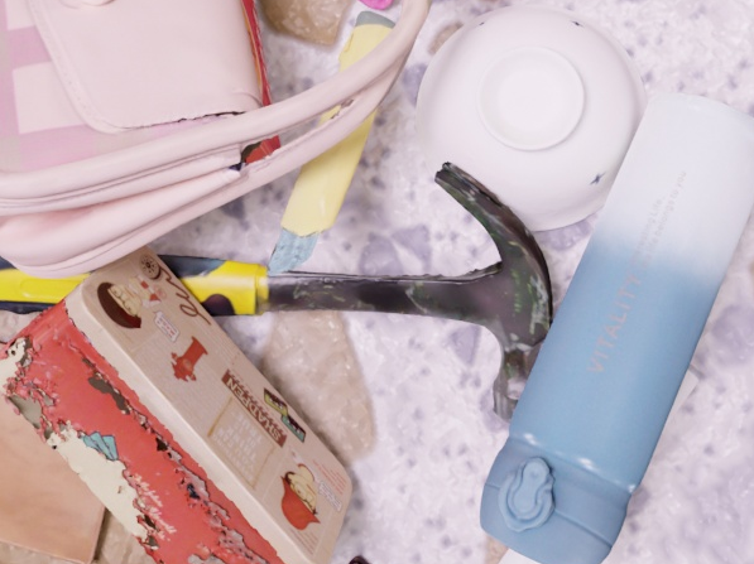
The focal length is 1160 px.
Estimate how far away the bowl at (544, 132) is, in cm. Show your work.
Edge pixels: (434, 55), (611, 184)
Physical size across the view ≈ 10.8 cm
Size in the image = √((611 − 434)² + (184 − 55)²) = 219 px
Depth = focal length × physical size ÷ size in the image = 1160 × 10.8 ÷ 219 = 57.2 cm
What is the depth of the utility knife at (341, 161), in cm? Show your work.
Edge pixels: (381, 14), (291, 269)
Physical size across the view ≈ 13.2 cm
Size in the image = √((381 − 291)² + (269 − 14)²) = 270 px
Depth = focal length × physical size ÷ size in the image = 1160 × 13.2 ÷ 270 = 56.7 cm
